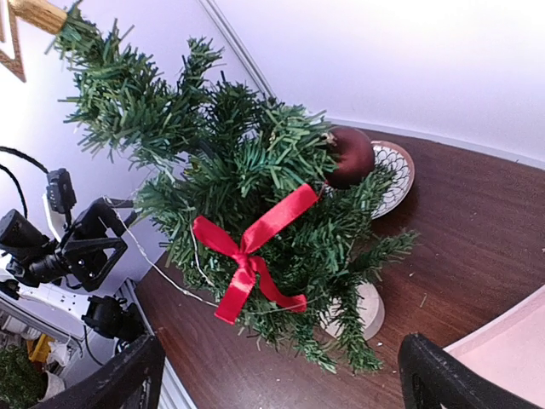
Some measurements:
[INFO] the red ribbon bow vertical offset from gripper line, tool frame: Up: 0.2 inches
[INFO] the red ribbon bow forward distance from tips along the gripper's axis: 3.1 inches
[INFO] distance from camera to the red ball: 7.6 inches
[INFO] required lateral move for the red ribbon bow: Left
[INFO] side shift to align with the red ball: Right: 2.0 inches
